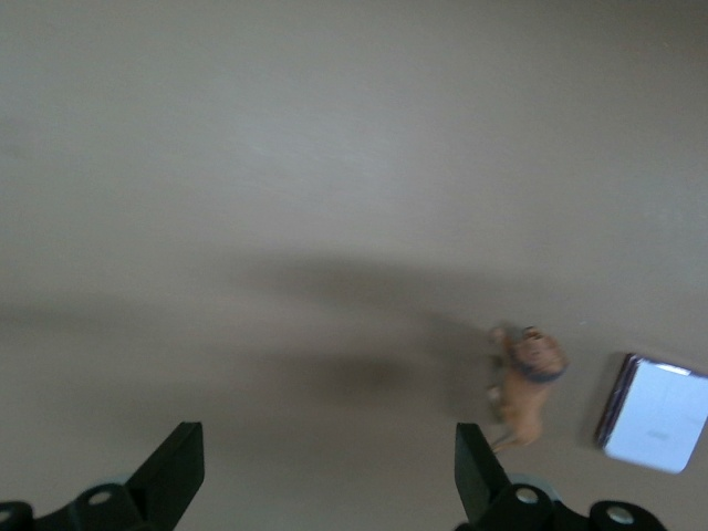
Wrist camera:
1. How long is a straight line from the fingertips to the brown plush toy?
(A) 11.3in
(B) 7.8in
B
